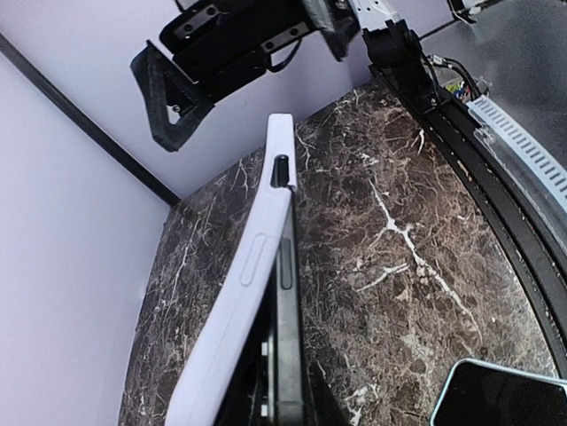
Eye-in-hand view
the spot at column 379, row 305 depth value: 32.5 centimeters.
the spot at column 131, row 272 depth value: 72.7 centimeters.
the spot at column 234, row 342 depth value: 6.7 centimeters.
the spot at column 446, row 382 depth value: 21.8 centimeters.
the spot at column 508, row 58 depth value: 39.7 centimeters.
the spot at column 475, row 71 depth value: 43.8 centimeters.
